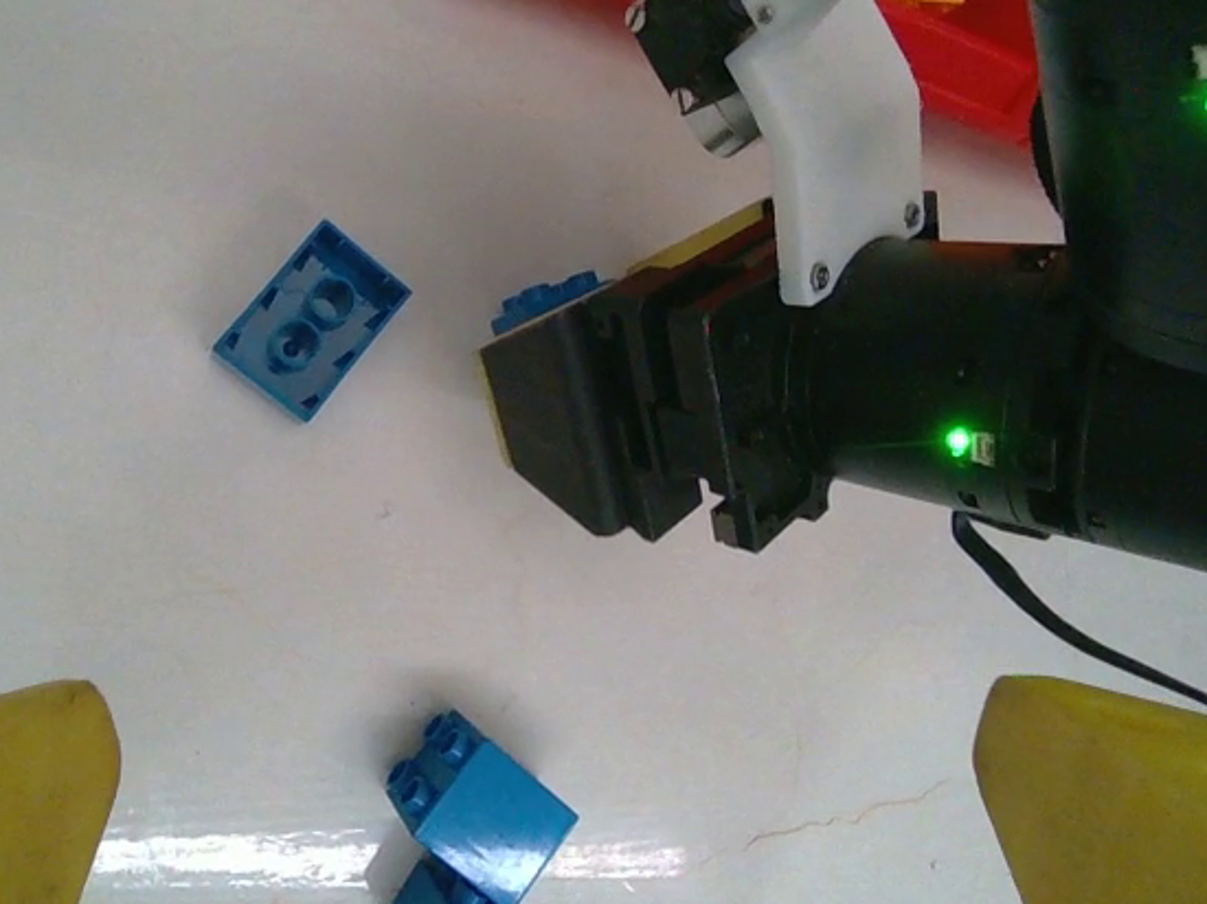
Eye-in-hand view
Would the blue lego near column 317, row 317 appear on the left or right if this photo were shown unmirrored?
Answer: left
Which half of a non-mirrored copy of this photo contains the blue lego near column 317, row 317, right or left?
Answer: left
